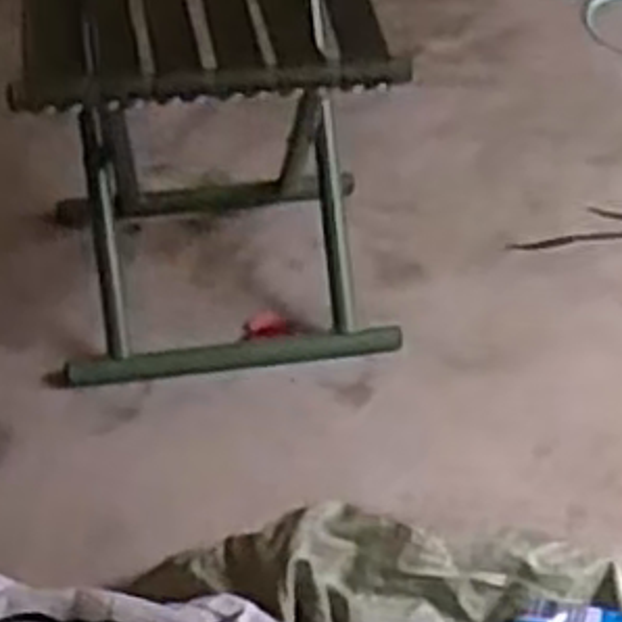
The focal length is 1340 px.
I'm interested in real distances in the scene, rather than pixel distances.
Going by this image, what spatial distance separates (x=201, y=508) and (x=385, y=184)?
1.586 ft

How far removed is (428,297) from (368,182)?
19.8cm

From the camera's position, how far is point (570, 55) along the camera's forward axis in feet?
5.480

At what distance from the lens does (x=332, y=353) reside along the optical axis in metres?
1.251

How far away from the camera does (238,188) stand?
154.7cm

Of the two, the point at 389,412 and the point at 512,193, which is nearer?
the point at 389,412

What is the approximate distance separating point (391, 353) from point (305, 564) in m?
0.370

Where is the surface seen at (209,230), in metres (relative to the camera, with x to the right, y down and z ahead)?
(-0.114, -0.089, 1.543)

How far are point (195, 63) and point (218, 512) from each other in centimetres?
36.6

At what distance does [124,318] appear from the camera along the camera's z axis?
1.253 m

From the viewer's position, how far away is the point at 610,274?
1.354 meters

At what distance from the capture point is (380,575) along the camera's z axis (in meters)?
0.945

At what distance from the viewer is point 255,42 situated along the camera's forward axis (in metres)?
1.082

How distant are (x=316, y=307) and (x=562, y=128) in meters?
0.401

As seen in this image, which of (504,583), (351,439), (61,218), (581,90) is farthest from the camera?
(581,90)

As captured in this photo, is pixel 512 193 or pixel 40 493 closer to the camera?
pixel 40 493

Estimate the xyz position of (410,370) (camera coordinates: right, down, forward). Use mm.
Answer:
(92, 55, 1244)

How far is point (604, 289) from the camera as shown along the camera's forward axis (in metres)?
1.334

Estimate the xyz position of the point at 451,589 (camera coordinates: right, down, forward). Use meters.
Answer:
(0.100, 0.197, 0.934)

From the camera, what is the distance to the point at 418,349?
49.78 inches

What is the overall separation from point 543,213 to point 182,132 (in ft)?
1.328

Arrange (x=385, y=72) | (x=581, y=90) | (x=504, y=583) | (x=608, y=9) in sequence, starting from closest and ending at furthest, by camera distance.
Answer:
1. (x=504, y=583)
2. (x=385, y=72)
3. (x=581, y=90)
4. (x=608, y=9)

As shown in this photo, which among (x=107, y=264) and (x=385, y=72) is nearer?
(x=385, y=72)
